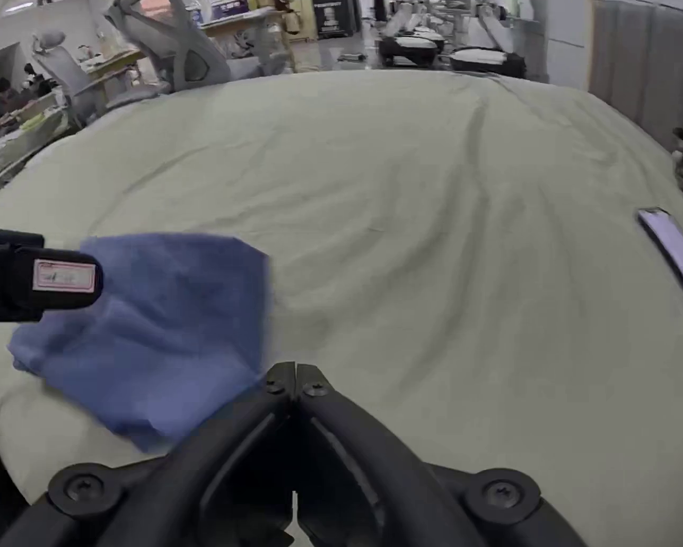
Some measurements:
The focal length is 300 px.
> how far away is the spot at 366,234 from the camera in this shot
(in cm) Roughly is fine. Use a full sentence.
The camera sees the spot at 366,234 at a depth of 28 centimetres.
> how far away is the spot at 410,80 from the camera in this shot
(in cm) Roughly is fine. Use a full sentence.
The camera sees the spot at 410,80 at a depth of 67 centimetres.
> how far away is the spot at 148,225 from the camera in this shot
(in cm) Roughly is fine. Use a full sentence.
The camera sees the spot at 148,225 at a depth of 30 centimetres.
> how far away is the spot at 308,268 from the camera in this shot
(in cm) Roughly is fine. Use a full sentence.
The camera sees the spot at 308,268 at a depth of 25 centimetres.
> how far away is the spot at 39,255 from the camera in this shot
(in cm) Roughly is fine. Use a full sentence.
The camera sees the spot at 39,255 at a depth of 11 centimetres.
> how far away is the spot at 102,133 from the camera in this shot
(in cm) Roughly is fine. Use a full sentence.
The camera sees the spot at 102,133 at a depth of 67 centimetres.
